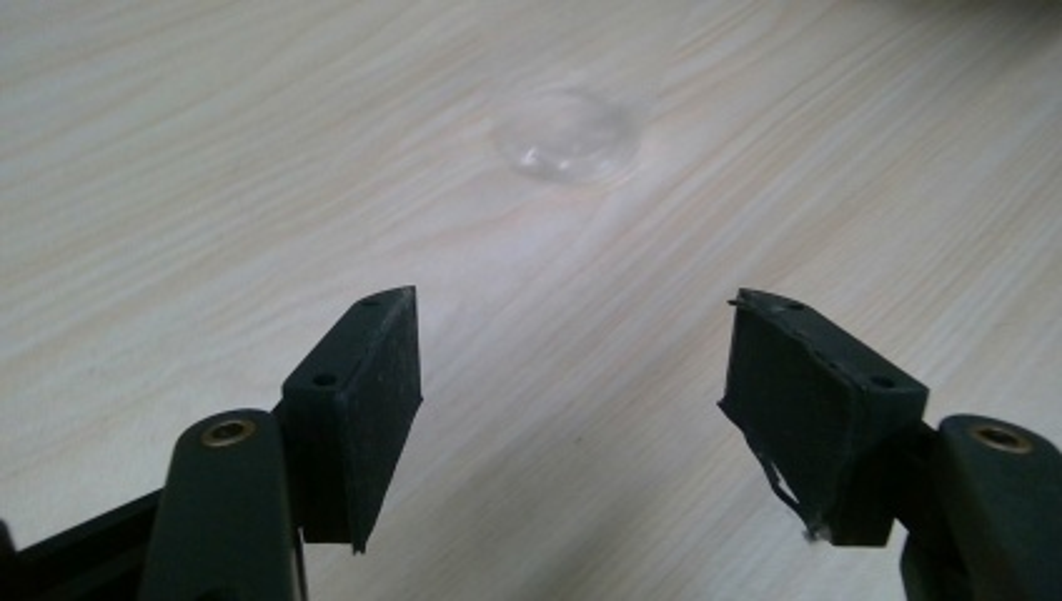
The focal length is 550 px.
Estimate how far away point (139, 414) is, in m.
0.13
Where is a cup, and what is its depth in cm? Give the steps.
Position in the image: (577, 51)
Endpoints: (489, 91), (657, 91)
Size in the image = 657 - 489 = 168 px
Real size ≈ 5.3 cm
Depth = focal length * real size / size in the image = 550 * 5.3 / 168 = 17.4 cm
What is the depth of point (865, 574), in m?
0.12
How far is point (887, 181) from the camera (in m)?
0.18
